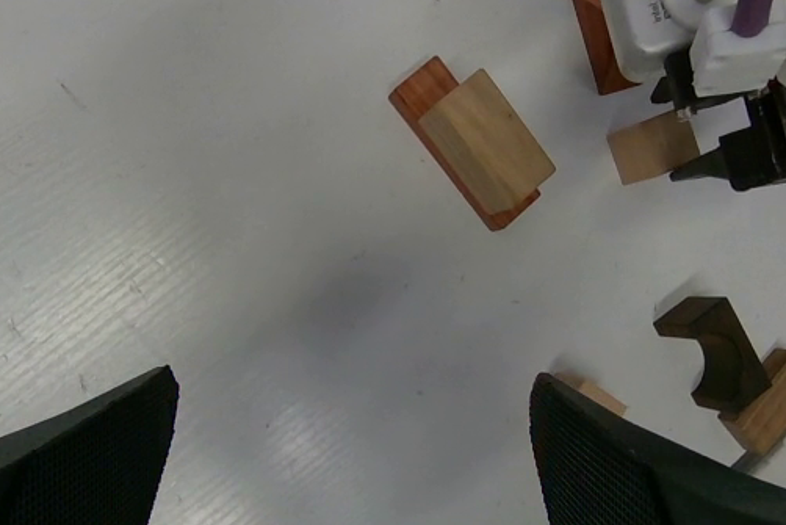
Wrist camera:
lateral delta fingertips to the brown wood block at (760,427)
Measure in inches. right 9 inches
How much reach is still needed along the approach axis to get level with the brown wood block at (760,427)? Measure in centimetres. 10 centimetres
